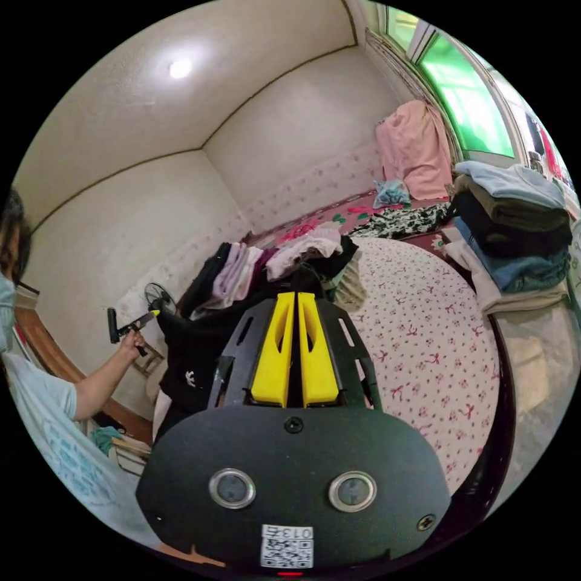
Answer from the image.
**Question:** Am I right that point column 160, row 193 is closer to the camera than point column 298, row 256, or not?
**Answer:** Nope.

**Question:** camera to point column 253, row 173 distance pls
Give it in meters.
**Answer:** 2.19

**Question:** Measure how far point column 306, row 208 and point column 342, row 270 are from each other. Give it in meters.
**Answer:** 2.01

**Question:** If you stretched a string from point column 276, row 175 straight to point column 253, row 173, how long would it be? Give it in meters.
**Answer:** 0.40

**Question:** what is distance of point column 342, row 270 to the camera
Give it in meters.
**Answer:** 0.57

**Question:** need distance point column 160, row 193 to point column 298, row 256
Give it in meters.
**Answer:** 2.47

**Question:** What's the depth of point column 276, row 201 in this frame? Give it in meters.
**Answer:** 2.34

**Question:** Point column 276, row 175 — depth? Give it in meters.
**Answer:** 2.10

